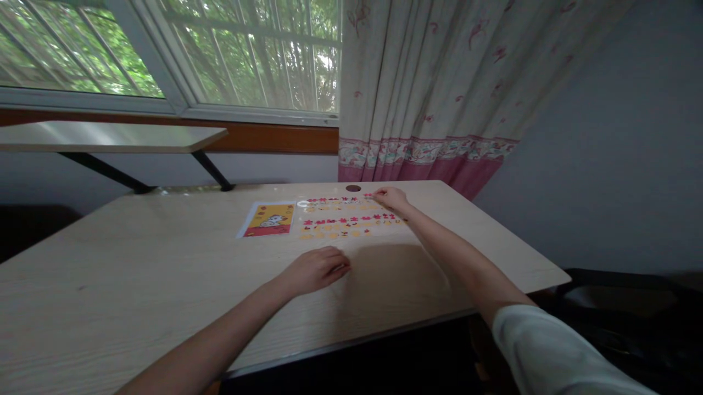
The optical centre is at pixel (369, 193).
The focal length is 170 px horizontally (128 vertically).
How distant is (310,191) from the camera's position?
0.557 meters

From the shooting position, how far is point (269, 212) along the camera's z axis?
17.67 inches

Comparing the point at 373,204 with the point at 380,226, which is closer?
the point at 380,226

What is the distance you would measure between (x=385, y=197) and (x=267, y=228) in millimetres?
306

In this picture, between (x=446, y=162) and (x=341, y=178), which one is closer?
(x=341, y=178)

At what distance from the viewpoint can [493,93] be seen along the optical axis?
70.2cm

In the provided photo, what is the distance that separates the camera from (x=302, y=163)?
0.822m

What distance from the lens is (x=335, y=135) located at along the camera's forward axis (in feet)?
2.427

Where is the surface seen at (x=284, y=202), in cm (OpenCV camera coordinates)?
(-24.6, 3.4, 48.8)

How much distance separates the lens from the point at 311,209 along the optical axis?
18.44 inches

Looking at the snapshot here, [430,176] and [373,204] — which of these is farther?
[430,176]

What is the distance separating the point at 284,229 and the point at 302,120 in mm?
607

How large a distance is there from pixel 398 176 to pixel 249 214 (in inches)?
25.22

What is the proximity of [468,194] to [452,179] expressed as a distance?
208mm

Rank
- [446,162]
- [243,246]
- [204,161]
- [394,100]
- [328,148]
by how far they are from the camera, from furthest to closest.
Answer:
[446,162]
[328,148]
[394,100]
[204,161]
[243,246]

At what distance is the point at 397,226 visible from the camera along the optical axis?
441 millimetres

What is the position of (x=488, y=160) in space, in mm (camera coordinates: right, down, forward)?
(686, -253, 971)

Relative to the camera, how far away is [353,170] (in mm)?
762

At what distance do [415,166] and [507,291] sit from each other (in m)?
0.714

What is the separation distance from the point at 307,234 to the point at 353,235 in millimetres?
107

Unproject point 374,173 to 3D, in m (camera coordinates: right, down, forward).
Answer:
(0.023, -0.122, 0.752)

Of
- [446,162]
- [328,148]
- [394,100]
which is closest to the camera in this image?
[394,100]

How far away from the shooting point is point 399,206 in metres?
0.416
